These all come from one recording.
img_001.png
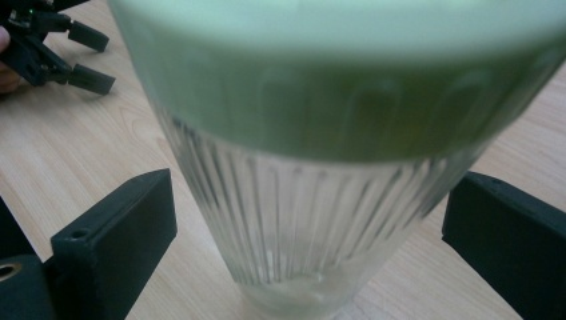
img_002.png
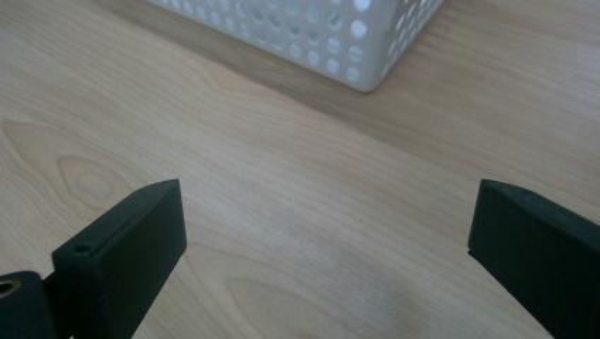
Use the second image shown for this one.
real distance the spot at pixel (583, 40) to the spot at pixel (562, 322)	247 mm.
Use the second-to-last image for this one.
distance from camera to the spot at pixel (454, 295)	201 mm.
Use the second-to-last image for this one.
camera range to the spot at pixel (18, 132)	304 mm.
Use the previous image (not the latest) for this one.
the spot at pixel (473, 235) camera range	79 mm.
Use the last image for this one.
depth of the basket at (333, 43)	175 mm.
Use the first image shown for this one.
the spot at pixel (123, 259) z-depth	66 mm.
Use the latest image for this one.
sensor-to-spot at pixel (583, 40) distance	219 mm.
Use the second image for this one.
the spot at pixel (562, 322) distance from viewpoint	65 mm.
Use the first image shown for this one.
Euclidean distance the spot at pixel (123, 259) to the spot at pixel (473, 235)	90 mm.
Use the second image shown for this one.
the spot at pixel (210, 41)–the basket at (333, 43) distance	107 mm.
